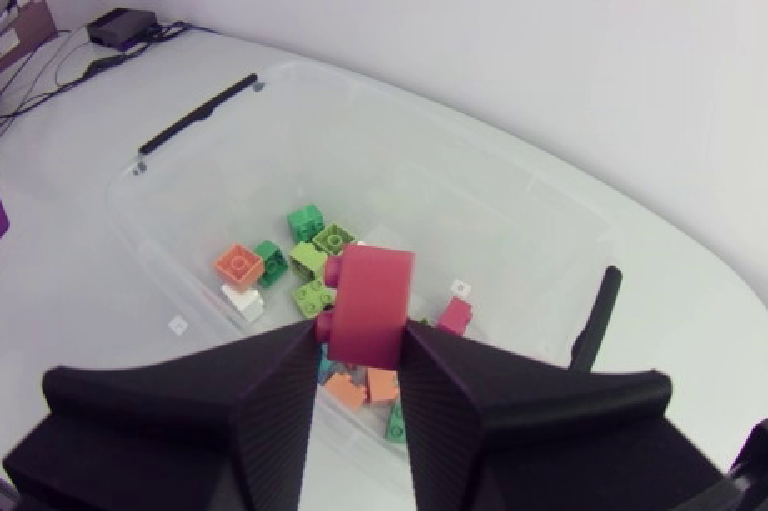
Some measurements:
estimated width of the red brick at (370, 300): 0.019 m.
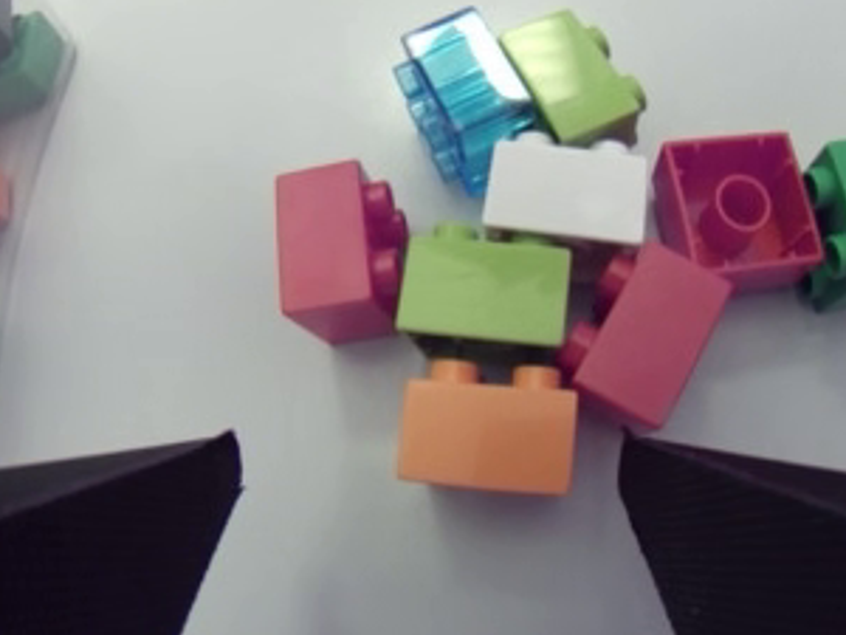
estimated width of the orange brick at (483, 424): 0.019 m.
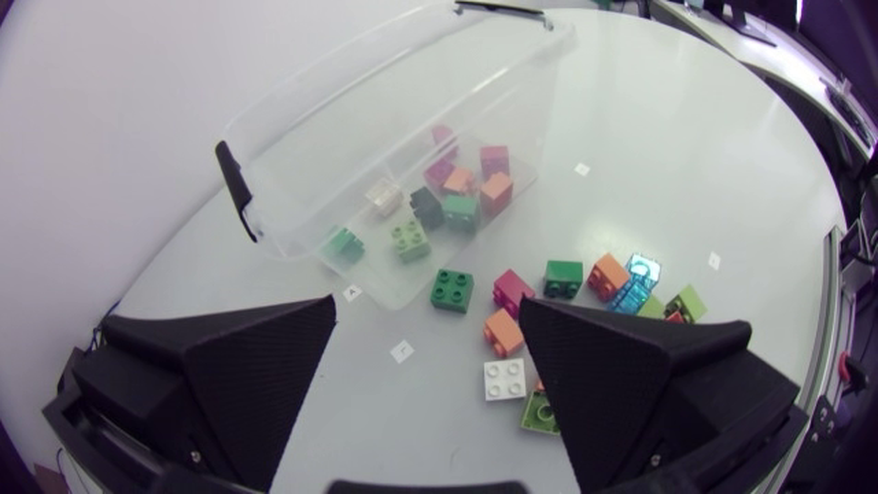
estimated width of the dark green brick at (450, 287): 0.035 m.
